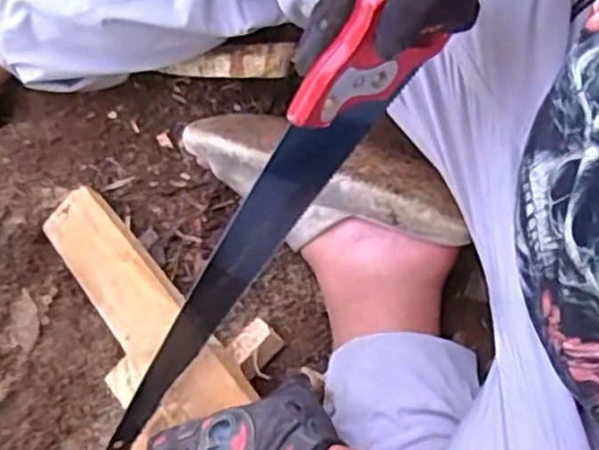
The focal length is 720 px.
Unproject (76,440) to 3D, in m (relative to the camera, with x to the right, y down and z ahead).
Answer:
(-0.209, 0.202, 0.684)

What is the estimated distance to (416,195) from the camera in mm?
589

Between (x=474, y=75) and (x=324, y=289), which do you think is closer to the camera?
(x=474, y=75)

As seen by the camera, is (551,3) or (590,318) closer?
(590,318)

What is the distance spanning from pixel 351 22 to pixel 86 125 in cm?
41.6

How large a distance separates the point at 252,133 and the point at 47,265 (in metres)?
0.251

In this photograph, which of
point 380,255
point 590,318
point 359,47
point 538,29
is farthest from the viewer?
point 380,255

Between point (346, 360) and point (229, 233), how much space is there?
0.539 ft

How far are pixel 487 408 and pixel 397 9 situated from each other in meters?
0.292

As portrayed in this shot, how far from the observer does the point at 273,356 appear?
67.5 centimetres

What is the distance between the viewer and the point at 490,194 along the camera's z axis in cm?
51.9

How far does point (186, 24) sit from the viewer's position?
2.154 feet

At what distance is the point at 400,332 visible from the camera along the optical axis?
59.7 centimetres

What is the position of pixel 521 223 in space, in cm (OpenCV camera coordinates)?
(13.7, -0.1, 43.9)

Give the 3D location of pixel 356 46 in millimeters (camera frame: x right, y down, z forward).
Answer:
(35, -109, 433)

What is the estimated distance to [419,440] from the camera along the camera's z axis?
1.820 ft

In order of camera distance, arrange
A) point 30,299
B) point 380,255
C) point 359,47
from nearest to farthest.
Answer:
1. point 359,47
2. point 380,255
3. point 30,299

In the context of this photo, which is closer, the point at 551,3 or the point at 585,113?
the point at 585,113

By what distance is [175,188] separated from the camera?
738 mm

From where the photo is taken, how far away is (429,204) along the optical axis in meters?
0.583

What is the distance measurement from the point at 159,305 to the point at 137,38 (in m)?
0.256

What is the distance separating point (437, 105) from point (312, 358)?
266 millimetres

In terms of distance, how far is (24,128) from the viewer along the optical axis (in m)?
0.762
